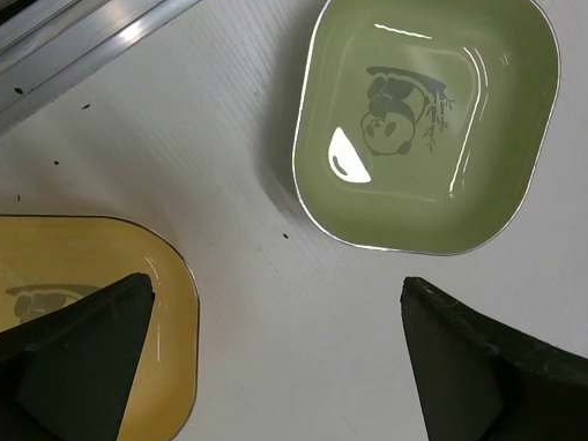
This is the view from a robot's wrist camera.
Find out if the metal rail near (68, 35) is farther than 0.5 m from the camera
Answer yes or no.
no
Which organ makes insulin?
The pancreas
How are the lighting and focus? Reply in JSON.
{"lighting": "indoor, with bright reflections on the glossy dishes", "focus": "mostly clear, slightly soft"}
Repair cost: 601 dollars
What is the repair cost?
601 dollars
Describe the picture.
Seen from above, a green dish and a yellow dish with panda designs sit on a pale surface, with two dark gripper fingers at the bottom and a metal rail at the top left.
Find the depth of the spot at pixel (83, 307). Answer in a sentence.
The camera sees the spot at pixel (83, 307) at a depth of 0.109 m.
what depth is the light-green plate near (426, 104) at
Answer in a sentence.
The light-green plate near (426, 104) sits 0.270 m from the camera.
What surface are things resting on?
They are on a pale, whitish tabletop with a faint grain and a few dark specks.
